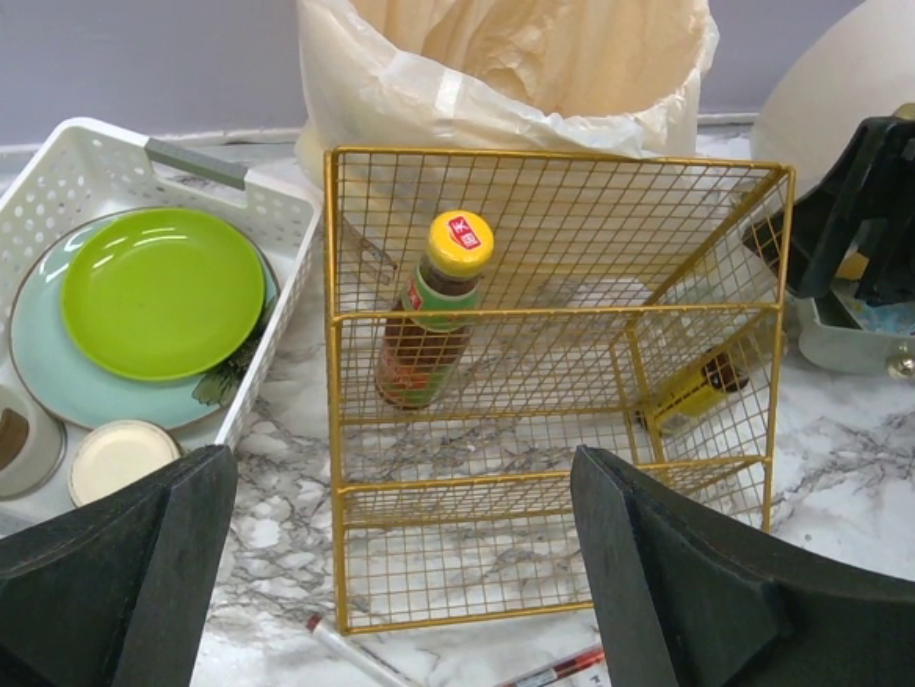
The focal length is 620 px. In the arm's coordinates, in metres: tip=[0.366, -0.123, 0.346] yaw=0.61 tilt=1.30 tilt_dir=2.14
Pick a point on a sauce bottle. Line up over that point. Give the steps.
Sauce bottle: at (422, 348)
Spot straight below the gripper: (349, 594)
Offset right in the image: about 0.028 m
Offset up in the image: about 0.115 m
Image right, in the arm's axes = (cos(yaw), sin(yaw)) = (cos(0.61), sin(0.61)) = (0.820, 0.573)
Image up, in the arm's axes = (-sin(yaw), cos(yaw)) = (-0.573, 0.820)
Move = offset right * image right + offset up * image up = 0.028 * (0.820, 0.573) + 0.115 * (-0.573, 0.820) = (-0.043, 0.110) m
Target = tip + move = (0.366, -0.123) + (-0.043, 0.110) = (0.323, -0.013) m
Distance to move = sqrt((-0.043)^2 + 0.110^2) = 0.118 m
Lined up to begin with (within 0.02 m)? 0.118 >= 0.02, so no
